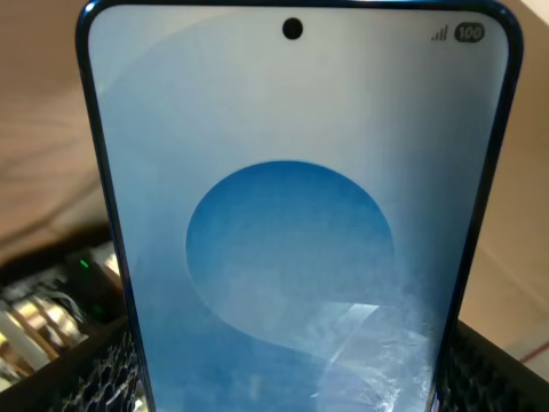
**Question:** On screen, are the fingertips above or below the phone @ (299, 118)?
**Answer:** below

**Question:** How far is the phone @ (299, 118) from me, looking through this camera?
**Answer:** ~6.8cm

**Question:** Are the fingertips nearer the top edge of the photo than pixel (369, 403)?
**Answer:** yes

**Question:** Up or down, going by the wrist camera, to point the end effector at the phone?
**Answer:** up

